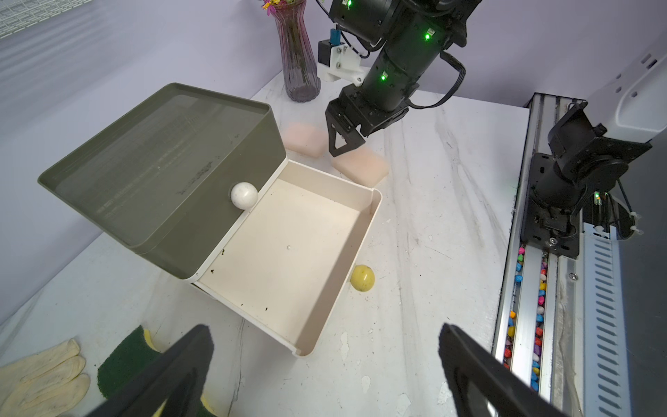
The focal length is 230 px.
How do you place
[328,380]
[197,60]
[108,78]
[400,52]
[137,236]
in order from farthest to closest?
[197,60] → [108,78] → [328,380] → [400,52] → [137,236]

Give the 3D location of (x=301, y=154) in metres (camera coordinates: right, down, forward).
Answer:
(-0.063, -0.112, 0.556)

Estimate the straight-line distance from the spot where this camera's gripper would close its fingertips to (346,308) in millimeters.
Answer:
277

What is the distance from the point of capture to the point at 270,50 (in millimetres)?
760

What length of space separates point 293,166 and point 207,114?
130mm

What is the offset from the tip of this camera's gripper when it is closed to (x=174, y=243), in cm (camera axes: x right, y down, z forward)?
(-14.6, -1.6, 12.8)

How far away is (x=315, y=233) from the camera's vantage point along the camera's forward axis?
1.123 ft

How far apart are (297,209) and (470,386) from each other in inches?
12.01

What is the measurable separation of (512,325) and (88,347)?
0.636m

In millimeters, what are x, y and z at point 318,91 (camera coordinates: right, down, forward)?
(-27, -305, 678)

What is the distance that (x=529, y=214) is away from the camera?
389mm

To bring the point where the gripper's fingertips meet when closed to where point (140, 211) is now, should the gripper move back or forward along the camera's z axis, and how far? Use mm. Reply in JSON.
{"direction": "forward", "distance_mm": 132}

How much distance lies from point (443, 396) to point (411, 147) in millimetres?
414

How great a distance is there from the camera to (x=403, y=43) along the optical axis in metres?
0.256

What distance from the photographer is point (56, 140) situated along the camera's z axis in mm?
419

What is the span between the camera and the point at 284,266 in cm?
31.9

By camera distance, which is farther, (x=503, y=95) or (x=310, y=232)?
(x=503, y=95)

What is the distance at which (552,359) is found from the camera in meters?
0.291

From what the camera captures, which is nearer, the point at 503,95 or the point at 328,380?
the point at 328,380

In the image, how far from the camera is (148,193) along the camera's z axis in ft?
0.786

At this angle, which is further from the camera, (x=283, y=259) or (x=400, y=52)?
(x=283, y=259)

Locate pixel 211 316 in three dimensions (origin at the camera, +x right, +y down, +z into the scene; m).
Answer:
(-0.185, 0.166, 0.372)

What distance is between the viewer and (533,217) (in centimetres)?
38.7

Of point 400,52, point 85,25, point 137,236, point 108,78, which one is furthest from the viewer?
point 108,78

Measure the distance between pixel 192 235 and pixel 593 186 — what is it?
1.637ft

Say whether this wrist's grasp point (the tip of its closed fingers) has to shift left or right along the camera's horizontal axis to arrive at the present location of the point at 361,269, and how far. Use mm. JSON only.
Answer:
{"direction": "right", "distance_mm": 51}

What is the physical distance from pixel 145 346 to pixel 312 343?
10.98 inches
